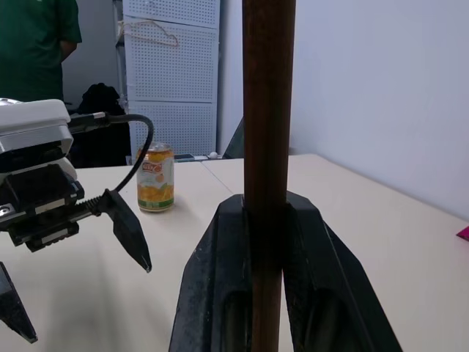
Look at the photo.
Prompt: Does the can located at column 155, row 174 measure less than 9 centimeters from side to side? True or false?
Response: True

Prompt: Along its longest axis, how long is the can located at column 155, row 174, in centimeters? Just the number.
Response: 11.3

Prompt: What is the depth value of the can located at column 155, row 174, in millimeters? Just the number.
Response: 468

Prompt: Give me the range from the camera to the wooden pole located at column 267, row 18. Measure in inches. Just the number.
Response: 2.6

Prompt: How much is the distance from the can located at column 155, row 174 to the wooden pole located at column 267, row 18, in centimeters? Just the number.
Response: 42.5

